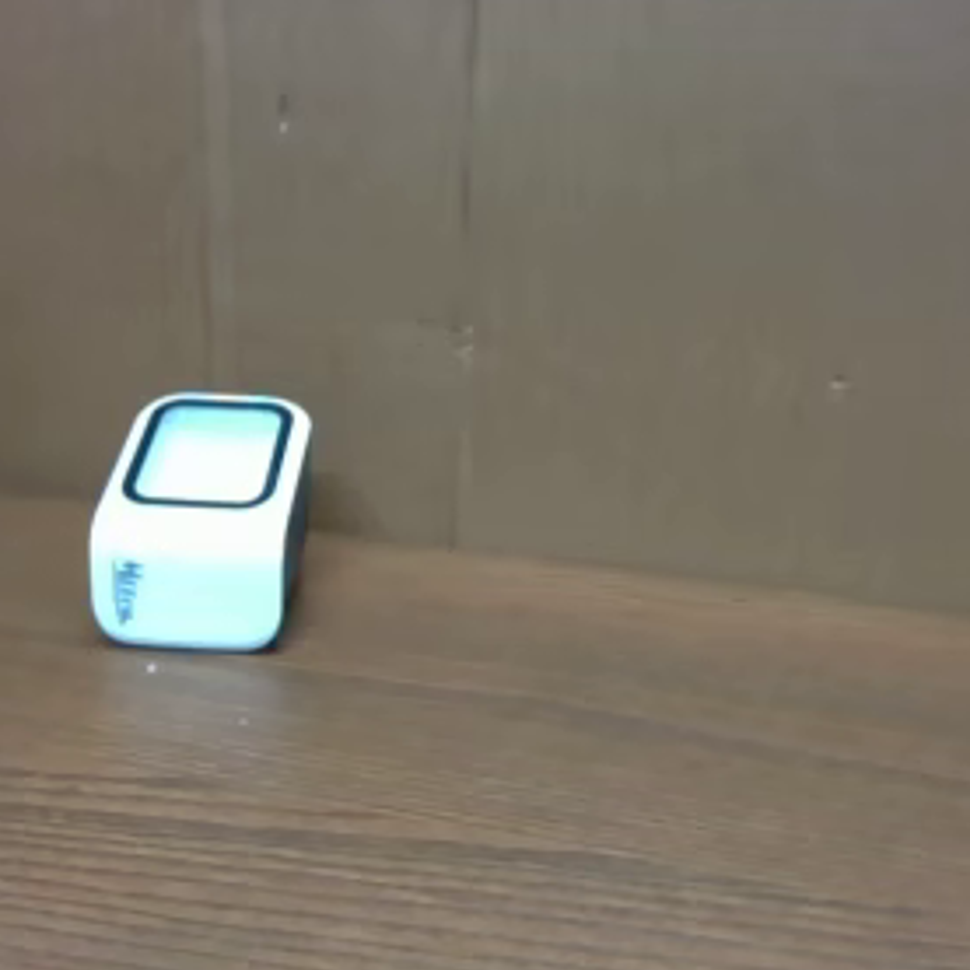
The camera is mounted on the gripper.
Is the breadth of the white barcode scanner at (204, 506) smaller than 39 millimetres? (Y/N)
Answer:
N
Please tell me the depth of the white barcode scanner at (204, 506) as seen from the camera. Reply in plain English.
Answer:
The white barcode scanner at (204, 506) sits about 528 millimetres away.
